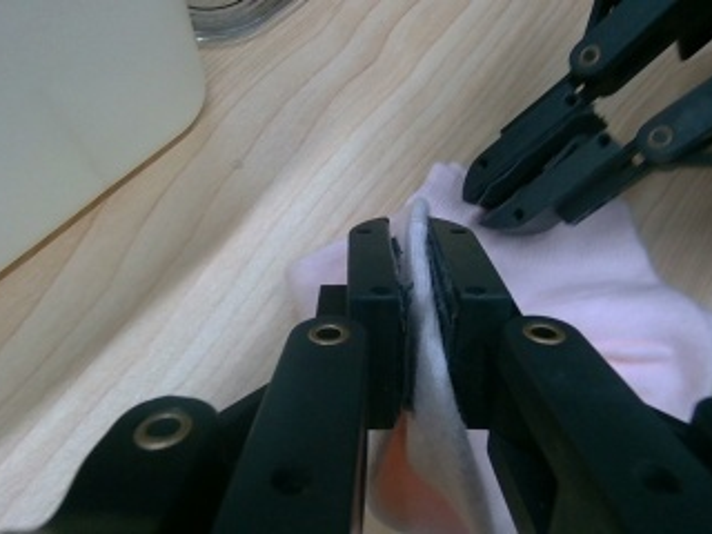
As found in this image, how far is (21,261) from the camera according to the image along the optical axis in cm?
15.2

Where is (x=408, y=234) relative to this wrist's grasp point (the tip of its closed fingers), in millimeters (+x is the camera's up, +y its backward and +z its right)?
(10, -5, -1)

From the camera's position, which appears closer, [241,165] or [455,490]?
[455,490]

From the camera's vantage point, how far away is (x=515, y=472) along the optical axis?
0.231 ft

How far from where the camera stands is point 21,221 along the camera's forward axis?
5.53 inches

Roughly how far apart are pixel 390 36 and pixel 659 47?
0.359 ft

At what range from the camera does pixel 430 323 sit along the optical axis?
0.091 meters

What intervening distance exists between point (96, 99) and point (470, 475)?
0.133m

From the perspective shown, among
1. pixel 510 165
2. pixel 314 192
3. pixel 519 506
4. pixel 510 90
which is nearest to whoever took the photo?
pixel 519 506

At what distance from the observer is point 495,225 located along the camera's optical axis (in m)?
0.136

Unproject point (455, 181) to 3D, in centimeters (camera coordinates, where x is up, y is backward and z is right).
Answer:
(2.9, -16.3, 3.4)

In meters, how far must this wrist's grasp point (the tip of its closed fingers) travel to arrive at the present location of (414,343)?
0.024

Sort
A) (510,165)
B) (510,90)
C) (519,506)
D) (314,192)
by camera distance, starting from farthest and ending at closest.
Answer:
1. (510,90)
2. (314,192)
3. (510,165)
4. (519,506)

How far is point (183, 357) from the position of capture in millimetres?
140

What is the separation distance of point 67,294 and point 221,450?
0.111m

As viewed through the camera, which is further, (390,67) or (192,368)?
(390,67)

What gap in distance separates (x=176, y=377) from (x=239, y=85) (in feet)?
0.367

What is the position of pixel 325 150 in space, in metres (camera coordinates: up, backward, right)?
(0.042, -0.173, -0.011)

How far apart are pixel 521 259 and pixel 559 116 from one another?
4.5 cm

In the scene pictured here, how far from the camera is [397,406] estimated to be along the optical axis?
0.087 m

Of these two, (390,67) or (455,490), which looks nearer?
(455,490)

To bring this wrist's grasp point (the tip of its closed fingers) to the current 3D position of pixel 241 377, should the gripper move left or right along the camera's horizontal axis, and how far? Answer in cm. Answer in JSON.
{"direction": "left", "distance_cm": 4.6}

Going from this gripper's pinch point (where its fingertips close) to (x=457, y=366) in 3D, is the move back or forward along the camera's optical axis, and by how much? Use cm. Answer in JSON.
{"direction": "back", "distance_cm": 2.8}

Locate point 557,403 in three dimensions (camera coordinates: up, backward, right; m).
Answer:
(-0.017, -0.059, 0.025)

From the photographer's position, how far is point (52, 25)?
0.368 feet

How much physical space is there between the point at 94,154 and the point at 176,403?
11.1cm

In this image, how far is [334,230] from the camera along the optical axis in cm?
15.8
